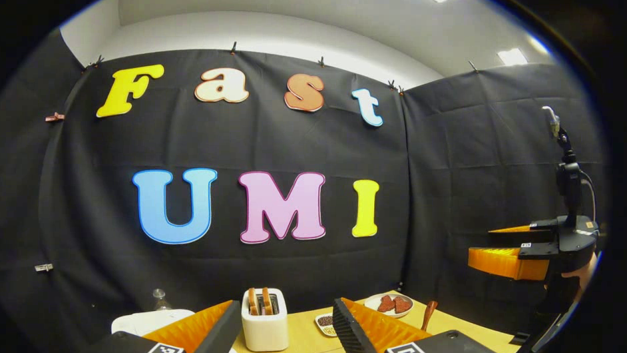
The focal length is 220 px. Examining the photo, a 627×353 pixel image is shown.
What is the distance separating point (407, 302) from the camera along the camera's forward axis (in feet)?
2.138

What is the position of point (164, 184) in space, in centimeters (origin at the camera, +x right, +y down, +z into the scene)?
(-52.7, 1.4, 62.8)

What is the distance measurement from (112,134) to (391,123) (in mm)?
1355

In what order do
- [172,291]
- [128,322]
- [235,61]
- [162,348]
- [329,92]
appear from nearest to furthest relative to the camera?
1. [162,348]
2. [128,322]
3. [172,291]
4. [235,61]
5. [329,92]

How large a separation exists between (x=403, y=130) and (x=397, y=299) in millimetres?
1001

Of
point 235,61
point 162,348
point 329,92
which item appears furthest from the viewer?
point 329,92

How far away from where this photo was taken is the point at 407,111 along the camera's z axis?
1190 millimetres

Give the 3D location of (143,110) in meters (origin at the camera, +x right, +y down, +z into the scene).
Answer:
(-0.665, -0.340, 0.627)

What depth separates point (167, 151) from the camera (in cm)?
65.4

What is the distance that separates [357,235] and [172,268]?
0.782 m

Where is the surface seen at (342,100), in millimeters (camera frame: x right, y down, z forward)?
(154, -433, 1010)

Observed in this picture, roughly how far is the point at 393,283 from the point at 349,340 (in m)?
1.123

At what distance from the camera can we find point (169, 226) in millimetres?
607

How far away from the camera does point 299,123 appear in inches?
35.28

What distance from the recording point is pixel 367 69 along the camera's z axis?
1.202 m

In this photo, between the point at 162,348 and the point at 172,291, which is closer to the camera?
the point at 162,348

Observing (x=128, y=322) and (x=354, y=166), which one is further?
(x=354, y=166)

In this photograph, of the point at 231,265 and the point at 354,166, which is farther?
the point at 354,166

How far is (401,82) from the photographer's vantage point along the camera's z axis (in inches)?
52.95

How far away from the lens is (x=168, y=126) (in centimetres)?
66.7

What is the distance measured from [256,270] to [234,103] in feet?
2.510

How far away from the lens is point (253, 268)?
2.314 ft

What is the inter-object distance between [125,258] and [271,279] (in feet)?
1.932
